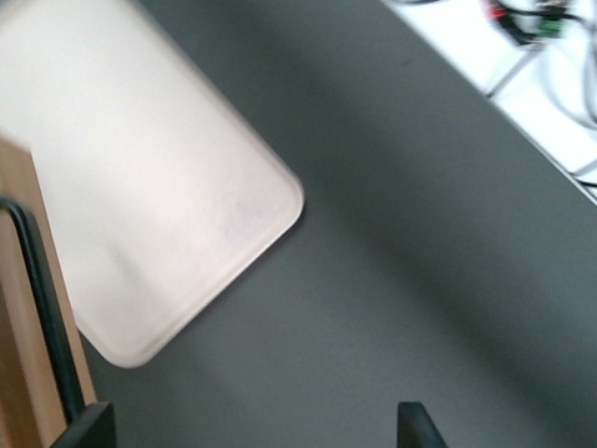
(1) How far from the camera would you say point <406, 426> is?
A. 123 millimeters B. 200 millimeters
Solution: A.
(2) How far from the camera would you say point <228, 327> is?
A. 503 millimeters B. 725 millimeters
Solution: A.
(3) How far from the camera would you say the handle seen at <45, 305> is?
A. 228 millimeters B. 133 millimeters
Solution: A.
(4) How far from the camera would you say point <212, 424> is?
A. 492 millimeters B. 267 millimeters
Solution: A.
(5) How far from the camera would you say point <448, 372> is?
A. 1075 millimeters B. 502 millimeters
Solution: B.
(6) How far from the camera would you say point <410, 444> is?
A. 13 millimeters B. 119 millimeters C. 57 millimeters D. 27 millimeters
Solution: B.
